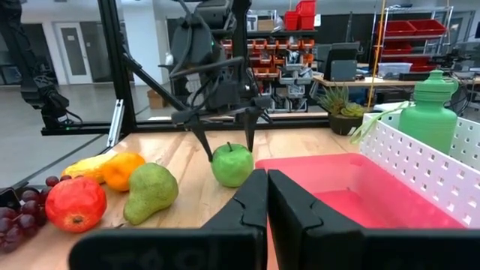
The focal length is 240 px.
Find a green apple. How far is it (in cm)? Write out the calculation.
Location: (232, 162)
Opposite edges: (216, 179), (247, 148)
Size in pixels = sqrt((247 - 216)**2 + (179 - 148)**2) = 44 px
Physical size ~ 7.9 cm
Depth = focal length * physical size / size in pixels = 240 * 7.9 / 44 = 43.1 cm
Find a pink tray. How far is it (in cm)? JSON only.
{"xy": [342, 177], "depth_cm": 42.3}
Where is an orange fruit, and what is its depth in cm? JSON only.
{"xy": [122, 164], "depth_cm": 42.8}
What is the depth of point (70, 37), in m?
4.32
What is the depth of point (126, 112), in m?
0.75
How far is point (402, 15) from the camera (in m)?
3.64
